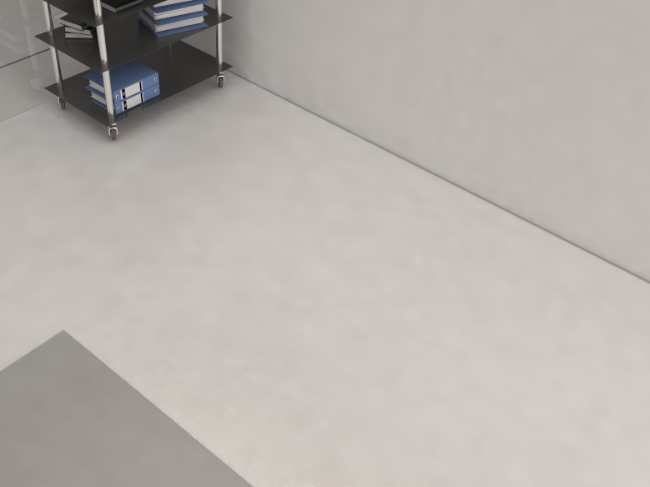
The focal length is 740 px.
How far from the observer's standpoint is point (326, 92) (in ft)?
14.4

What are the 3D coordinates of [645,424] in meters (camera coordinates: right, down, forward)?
(1.29, 0.73, 3.00)

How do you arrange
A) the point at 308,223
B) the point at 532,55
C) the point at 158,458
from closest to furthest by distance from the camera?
the point at 158,458 → the point at 532,55 → the point at 308,223

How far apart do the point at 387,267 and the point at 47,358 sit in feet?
5.20

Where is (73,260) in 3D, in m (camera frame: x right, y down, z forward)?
(-1.17, 0.08, 3.41)

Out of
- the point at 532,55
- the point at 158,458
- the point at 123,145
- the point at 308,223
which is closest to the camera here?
the point at 158,458

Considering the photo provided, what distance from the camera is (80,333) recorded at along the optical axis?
3090 mm

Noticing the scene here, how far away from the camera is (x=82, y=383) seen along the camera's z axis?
9.51 feet

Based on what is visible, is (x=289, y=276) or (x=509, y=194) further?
(x=509, y=194)

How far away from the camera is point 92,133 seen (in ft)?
13.7

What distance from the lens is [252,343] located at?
3.13m

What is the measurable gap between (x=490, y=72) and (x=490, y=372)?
147 cm

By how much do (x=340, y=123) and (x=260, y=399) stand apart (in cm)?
206

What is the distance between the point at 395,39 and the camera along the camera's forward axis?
3898 millimetres

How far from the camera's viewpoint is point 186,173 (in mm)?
3983

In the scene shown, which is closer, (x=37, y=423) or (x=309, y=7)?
(x=37, y=423)

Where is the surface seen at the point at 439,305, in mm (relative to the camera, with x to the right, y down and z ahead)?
(523, 285, 3401)

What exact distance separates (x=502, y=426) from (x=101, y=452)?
154 centimetres

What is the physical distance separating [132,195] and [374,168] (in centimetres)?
133

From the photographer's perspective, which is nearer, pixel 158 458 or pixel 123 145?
pixel 158 458

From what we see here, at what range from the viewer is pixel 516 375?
3.13 m

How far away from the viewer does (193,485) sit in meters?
2.61

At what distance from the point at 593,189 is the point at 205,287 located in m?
1.91
